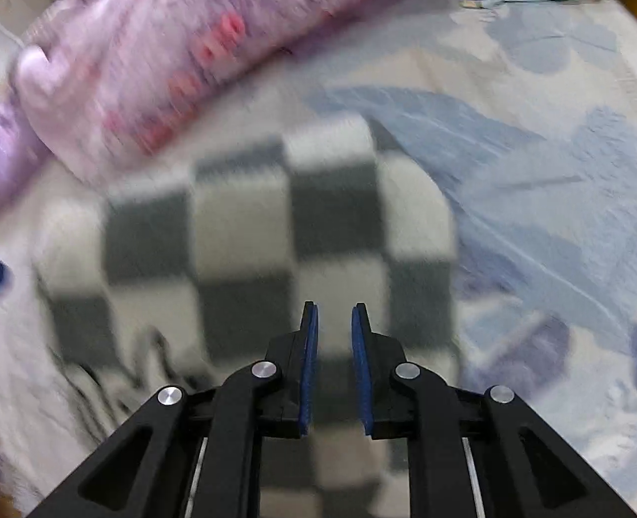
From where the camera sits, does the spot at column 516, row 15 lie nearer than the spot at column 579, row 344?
No
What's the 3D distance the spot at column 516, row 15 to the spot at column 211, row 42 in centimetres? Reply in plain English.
The straight-line distance between the spot at column 516, row 15 and the spot at column 211, row 42 is 39.5 centimeters.
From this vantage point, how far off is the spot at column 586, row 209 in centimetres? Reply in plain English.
The spot at column 586, row 209 is at a depth of 20.6 centimeters.
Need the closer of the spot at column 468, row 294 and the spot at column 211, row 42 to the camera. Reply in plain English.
Depth-wise, of the spot at column 468, row 294 and the spot at column 211, row 42, the nearer is the spot at column 468, row 294.
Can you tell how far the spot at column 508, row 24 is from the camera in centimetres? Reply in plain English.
From where the picture was taken, the spot at column 508, row 24 is about 24.3 centimeters away.
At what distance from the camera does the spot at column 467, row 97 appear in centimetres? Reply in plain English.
From the lens, the spot at column 467, row 97 is about 25.6 centimeters away.
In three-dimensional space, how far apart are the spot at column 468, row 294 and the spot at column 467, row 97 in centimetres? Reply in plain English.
Measured in 3D, the distance from the spot at column 468, row 294 to the spot at column 467, row 97 is 20.0 centimeters.
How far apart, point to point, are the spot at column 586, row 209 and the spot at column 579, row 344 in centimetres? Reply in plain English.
Measured in 3D, the distance from the spot at column 586, row 209 to the spot at column 579, row 344 is 12.8 centimeters.
